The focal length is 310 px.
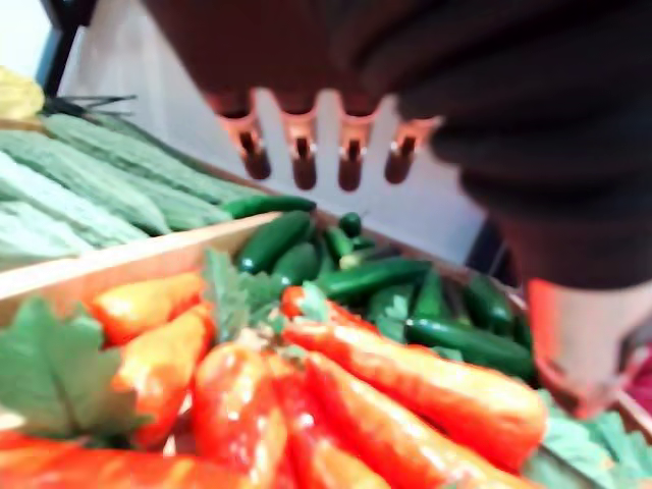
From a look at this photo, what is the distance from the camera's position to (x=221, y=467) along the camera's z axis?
2.61 inches

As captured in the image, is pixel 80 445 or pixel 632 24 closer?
pixel 632 24

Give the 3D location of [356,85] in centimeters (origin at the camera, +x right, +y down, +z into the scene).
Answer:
(0.5, -4.0, 7.4)

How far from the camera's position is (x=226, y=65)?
0.075m

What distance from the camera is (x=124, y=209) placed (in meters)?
0.227

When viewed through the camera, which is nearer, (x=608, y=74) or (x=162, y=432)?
(x=608, y=74)

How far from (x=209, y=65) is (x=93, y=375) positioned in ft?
0.262

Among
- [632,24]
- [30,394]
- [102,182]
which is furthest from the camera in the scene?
[102,182]

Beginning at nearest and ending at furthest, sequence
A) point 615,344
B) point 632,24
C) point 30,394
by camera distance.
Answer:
point 632,24
point 30,394
point 615,344

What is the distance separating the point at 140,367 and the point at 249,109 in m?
0.099

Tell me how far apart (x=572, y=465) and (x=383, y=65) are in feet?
0.495

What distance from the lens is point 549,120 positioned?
0.053 m

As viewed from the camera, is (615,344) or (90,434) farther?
(615,344)

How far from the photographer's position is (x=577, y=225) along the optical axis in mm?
72

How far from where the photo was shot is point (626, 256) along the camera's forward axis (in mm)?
78

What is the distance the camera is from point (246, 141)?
0.145m

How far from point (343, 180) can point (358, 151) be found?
0.108 feet

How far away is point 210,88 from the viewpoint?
3.27 inches

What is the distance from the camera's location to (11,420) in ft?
0.219

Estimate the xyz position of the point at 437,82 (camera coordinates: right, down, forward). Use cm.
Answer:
(2.0, -3.4, 6.0)

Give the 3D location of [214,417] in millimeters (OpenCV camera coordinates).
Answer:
(-31, 42, 79)

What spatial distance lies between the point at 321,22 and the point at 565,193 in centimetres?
6.5

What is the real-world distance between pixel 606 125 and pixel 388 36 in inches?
1.72
